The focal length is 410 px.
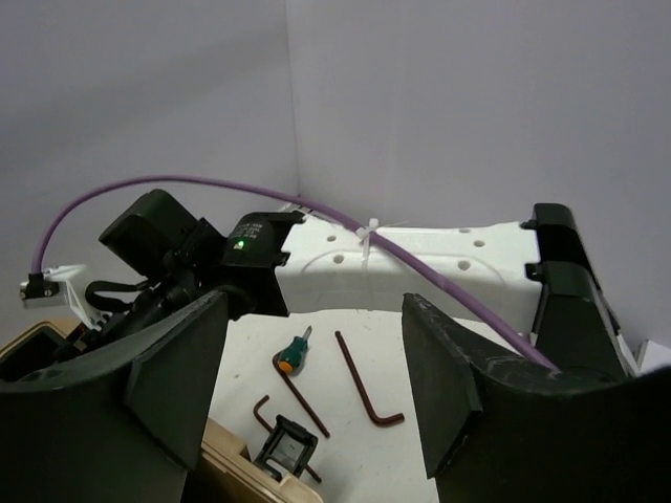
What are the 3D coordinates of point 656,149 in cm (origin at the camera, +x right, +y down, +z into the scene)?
(42.1, -13.6, 52.0)

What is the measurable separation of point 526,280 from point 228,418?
48.9 cm

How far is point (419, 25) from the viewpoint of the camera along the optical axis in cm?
61.7

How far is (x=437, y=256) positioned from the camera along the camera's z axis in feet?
0.91

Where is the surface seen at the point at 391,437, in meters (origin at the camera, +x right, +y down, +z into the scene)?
(0.089, 0.253, 0.570)

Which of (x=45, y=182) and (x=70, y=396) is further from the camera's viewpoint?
(x=45, y=182)

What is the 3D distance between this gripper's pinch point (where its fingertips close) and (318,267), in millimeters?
147

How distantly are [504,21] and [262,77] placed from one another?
1.395 ft

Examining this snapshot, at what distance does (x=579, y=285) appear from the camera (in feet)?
0.78

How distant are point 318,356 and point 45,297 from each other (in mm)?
416

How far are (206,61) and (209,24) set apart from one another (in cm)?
5.4

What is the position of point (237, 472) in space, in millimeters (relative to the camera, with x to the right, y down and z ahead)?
(-84, 203, 383)

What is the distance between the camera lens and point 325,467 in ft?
1.78

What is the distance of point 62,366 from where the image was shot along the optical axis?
8.1cm

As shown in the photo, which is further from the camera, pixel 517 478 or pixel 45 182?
pixel 45 182

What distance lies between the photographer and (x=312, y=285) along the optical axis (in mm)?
308

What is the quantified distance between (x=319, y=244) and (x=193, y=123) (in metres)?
0.49

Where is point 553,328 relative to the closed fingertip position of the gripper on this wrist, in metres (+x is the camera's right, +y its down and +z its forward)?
(0.139, 0.027, 0.093)

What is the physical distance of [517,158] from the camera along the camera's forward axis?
2.091 ft

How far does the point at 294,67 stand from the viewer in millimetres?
813

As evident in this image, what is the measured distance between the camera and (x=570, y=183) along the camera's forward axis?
0.61 metres

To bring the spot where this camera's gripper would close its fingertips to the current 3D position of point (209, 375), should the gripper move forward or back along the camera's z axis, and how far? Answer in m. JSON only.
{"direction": "back", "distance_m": 0.020}

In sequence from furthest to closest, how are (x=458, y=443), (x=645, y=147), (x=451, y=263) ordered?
1. (x=645, y=147)
2. (x=451, y=263)
3. (x=458, y=443)

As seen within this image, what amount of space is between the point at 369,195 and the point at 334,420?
0.47 metres

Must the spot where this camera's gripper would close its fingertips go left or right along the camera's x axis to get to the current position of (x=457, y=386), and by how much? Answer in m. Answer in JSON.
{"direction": "right", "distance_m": 0.032}

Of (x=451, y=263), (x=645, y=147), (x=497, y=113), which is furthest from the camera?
(x=497, y=113)

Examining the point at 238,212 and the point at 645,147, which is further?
the point at 238,212
